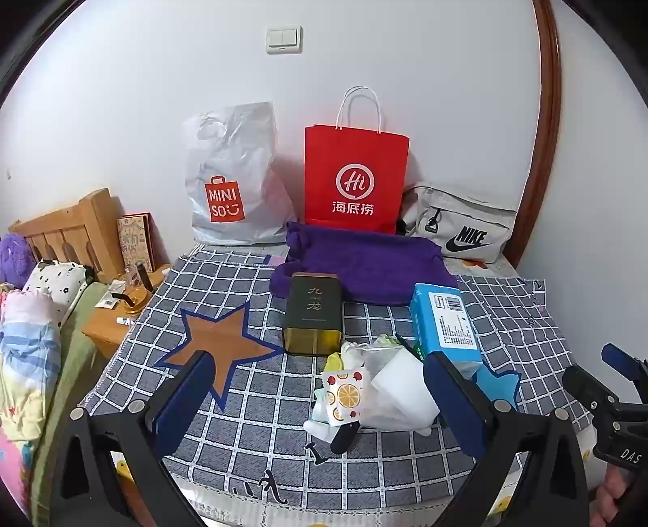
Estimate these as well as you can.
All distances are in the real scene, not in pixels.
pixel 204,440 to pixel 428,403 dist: 0.261 m
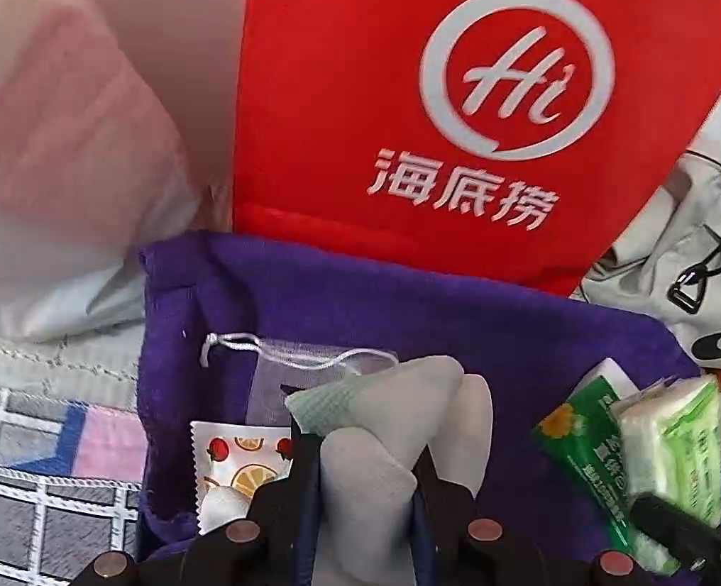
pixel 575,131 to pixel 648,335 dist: 0.178 m
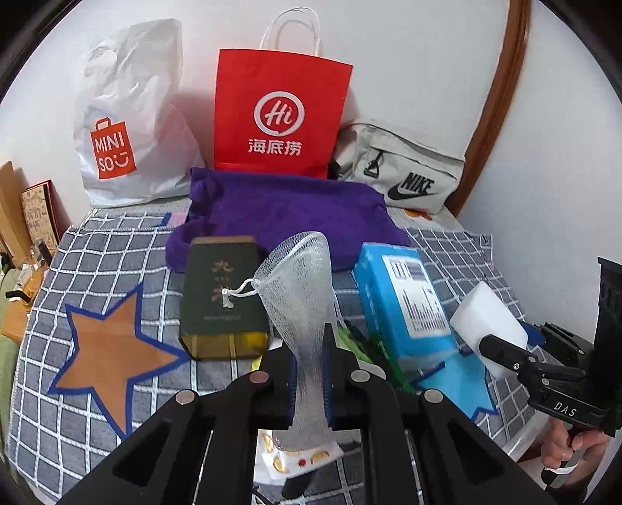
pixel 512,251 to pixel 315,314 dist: 0.716 m
